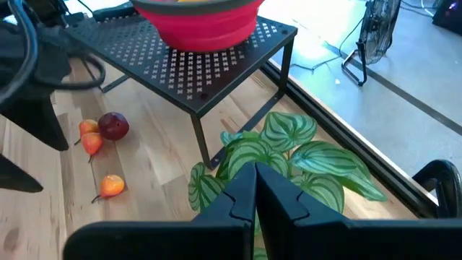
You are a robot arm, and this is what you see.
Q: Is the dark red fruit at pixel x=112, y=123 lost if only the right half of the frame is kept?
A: Yes
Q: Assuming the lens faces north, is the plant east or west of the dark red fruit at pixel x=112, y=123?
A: East
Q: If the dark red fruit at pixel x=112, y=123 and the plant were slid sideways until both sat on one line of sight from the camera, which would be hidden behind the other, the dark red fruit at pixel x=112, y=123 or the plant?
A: The dark red fruit
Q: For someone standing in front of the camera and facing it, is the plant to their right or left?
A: Left
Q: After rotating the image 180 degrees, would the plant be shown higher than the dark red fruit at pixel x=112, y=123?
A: Yes
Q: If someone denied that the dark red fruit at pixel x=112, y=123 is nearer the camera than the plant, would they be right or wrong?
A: Right
